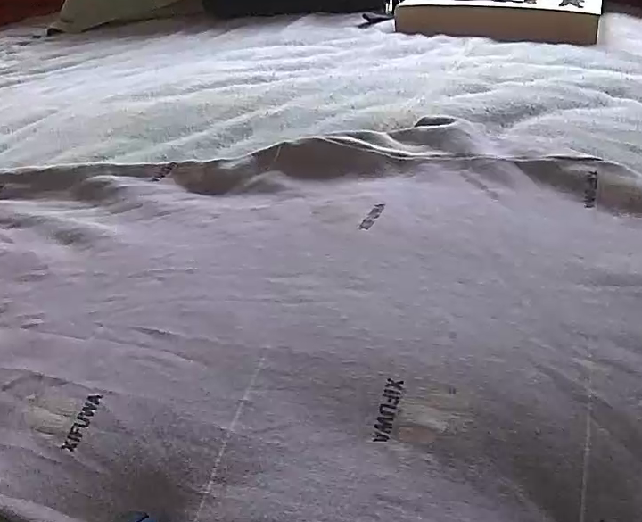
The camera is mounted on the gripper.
Estimate the distance from the camera to pixel (514, 263). Spell it out.
eight inches
Estimate the distance from the camera to pixel (194, 75). Spell it out.
eighteen inches
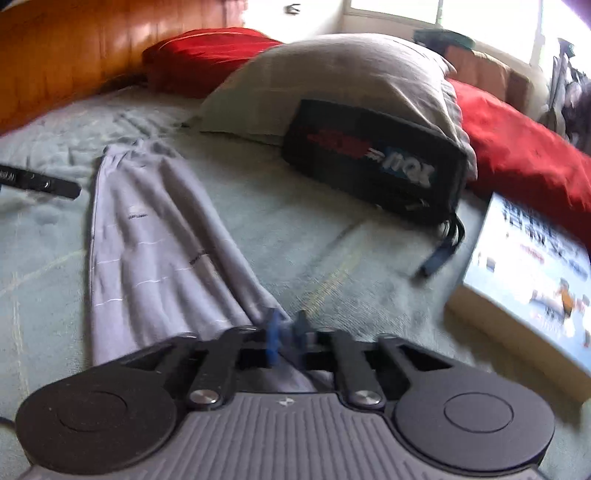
Estimate the distance from the camera to pixel (243, 154). Spell it out.
thirteen inches
Estimate the distance from the camera to pixel (303, 107). Spell it out.
twelve inches
